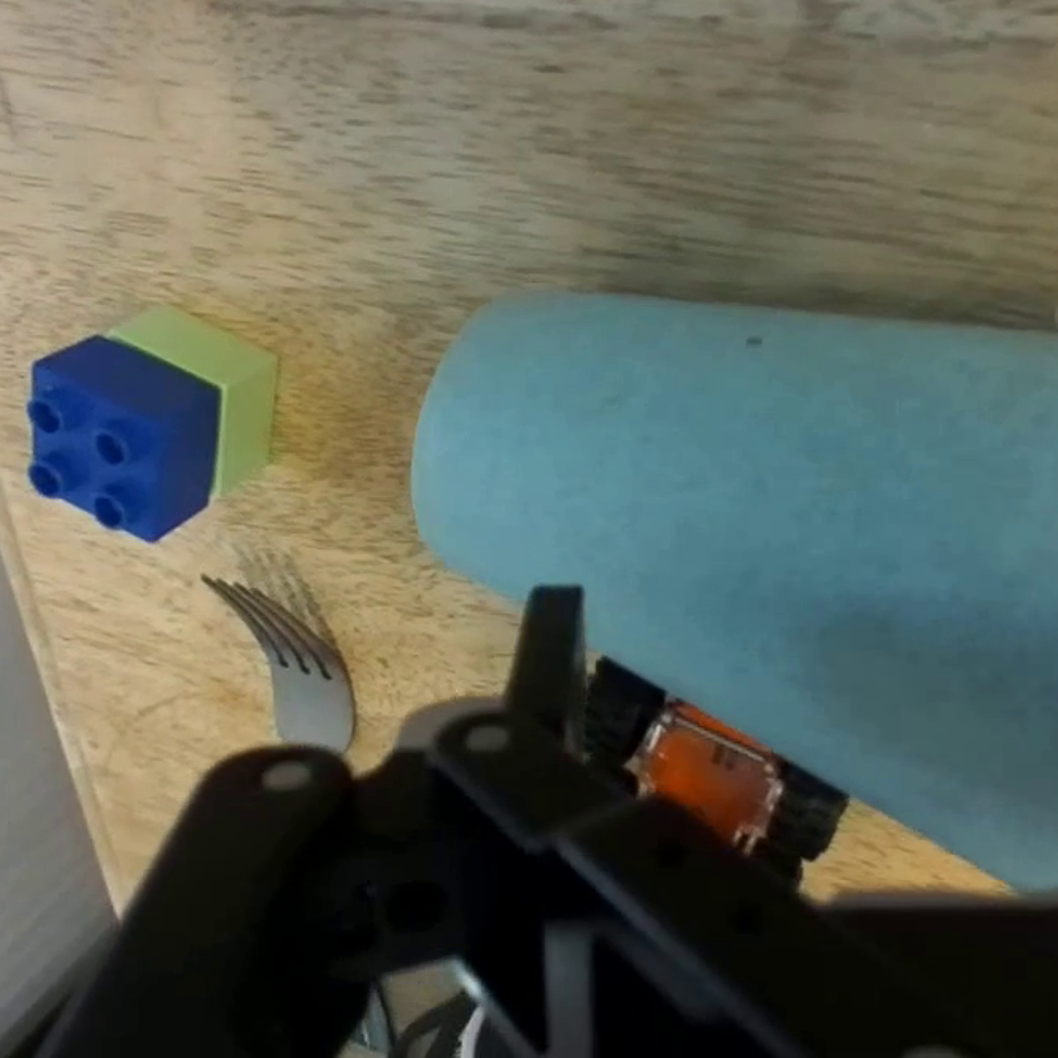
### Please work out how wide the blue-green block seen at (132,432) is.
53 millimetres.

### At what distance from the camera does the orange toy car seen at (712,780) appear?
217 millimetres.

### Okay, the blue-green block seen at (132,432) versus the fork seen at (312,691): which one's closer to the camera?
The blue-green block.

